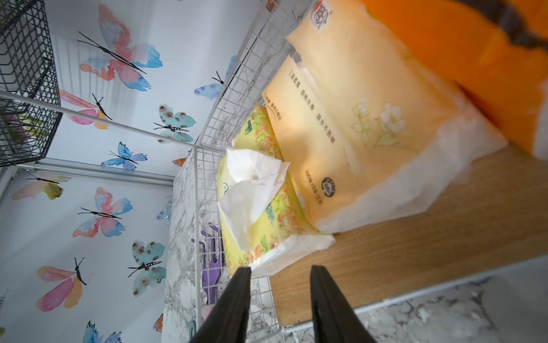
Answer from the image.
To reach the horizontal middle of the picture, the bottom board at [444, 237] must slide left.
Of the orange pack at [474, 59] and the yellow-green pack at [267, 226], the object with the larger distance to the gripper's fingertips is the orange pack.
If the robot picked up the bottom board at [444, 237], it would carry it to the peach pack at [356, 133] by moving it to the left in the frame.
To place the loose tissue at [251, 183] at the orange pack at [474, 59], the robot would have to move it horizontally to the right in the image.
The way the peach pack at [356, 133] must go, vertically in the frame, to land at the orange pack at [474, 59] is up.
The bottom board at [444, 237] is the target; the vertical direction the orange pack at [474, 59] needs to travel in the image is down.
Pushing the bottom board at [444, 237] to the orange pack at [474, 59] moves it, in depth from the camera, closer
